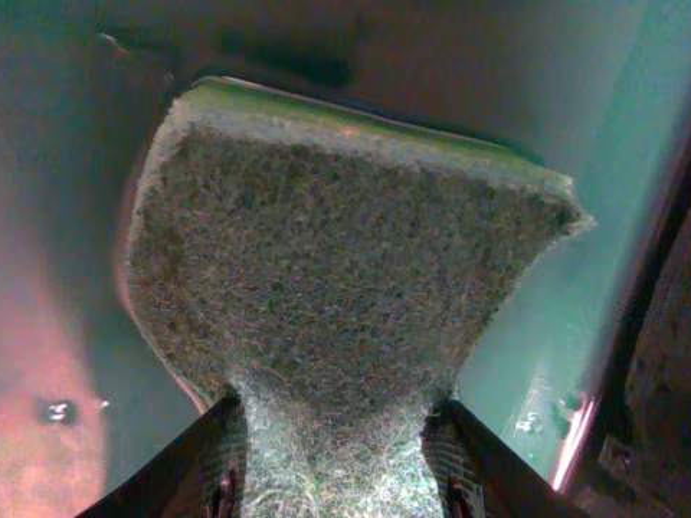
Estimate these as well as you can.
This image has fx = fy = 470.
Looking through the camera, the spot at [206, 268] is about 0.081 metres away.
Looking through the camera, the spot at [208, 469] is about 0.071 metres away.
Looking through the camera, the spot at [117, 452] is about 0.106 metres away.
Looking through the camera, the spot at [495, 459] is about 0.068 metres away.
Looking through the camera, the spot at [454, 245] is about 0.082 metres away.
